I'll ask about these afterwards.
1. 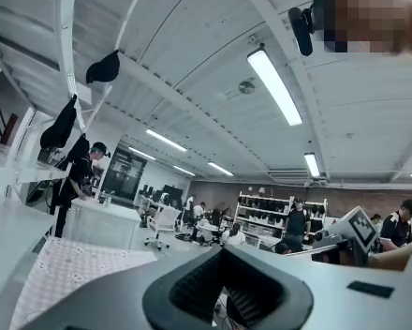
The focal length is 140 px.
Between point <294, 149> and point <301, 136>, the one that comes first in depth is point <301, 136>.
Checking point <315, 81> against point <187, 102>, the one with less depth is point <315, 81>.
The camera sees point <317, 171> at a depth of 256cm.
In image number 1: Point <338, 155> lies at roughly 218cm from the camera.
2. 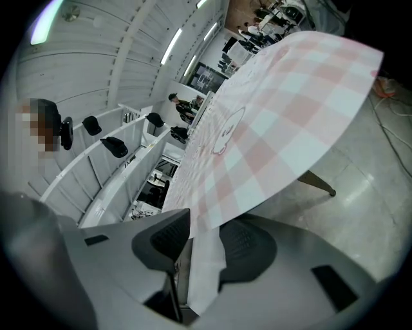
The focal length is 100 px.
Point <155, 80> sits 244cm from the camera.
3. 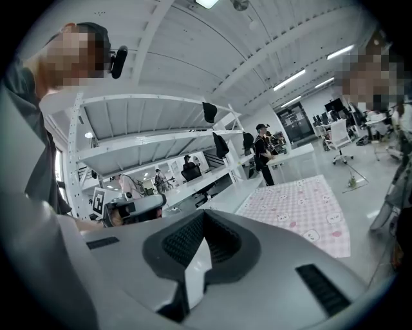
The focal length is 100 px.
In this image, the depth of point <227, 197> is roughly 123cm.
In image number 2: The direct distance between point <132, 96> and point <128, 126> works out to 220cm.
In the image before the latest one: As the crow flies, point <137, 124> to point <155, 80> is 281cm.
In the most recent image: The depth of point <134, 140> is 49cm.
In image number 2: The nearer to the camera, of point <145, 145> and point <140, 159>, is point <140, 159>.
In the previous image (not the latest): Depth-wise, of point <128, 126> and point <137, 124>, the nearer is point <128, 126>.
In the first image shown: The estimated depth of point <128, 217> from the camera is 148cm.
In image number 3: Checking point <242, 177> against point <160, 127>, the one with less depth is point <160, 127>.
